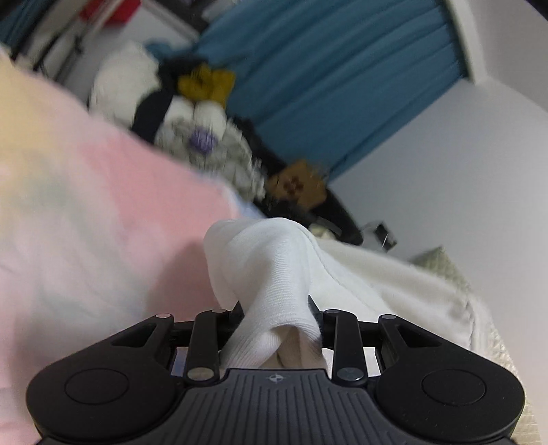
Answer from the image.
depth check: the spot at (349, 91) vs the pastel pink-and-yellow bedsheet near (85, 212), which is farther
The spot at (349, 91)
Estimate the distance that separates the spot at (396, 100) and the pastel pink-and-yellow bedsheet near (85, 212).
199 centimeters
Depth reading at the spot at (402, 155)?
165 centimeters
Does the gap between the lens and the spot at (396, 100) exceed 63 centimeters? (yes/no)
Yes
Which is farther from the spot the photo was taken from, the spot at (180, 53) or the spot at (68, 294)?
The spot at (180, 53)
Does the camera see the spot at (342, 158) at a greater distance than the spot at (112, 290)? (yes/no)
Yes
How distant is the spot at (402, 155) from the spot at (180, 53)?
159 centimeters
